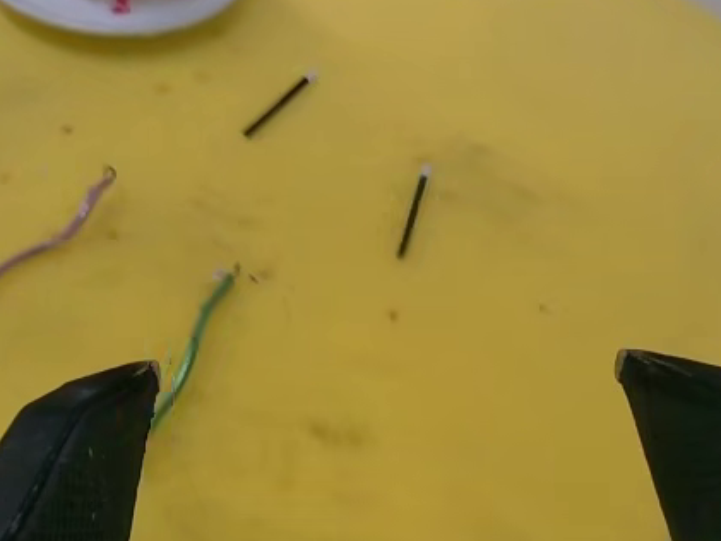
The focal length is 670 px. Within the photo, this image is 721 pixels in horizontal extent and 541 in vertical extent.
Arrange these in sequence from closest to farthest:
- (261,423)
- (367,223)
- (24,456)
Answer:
(24,456) → (261,423) → (367,223)

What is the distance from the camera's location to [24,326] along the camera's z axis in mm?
220

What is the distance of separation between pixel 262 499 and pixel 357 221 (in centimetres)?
11.8

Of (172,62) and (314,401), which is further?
(172,62)

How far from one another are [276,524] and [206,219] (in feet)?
0.39

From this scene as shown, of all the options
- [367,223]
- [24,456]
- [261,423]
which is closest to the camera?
[24,456]

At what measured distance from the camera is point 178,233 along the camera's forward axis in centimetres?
25.4

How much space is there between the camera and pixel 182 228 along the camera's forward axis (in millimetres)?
255

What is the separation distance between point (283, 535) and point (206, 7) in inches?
9.00

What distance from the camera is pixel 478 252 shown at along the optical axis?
0.913ft

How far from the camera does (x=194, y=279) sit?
0.800ft

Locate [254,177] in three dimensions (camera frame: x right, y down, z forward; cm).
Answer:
(-4.3, -3.8, 27.7)

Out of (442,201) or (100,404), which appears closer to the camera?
(100,404)

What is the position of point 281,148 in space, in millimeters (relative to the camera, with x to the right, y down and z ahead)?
(-33, -52, 289)

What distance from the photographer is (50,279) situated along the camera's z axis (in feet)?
0.76

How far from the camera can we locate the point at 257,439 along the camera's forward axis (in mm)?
216

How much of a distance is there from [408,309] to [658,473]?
0.539ft

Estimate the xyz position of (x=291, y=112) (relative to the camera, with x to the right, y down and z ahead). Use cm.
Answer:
(-3.0, -7.0, 30.2)

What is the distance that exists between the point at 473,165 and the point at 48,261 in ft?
0.59

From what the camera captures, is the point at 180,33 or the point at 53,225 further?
the point at 180,33

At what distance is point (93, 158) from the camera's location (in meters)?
0.27

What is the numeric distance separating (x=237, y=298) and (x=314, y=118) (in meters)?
0.10

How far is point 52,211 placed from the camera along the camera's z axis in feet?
0.81
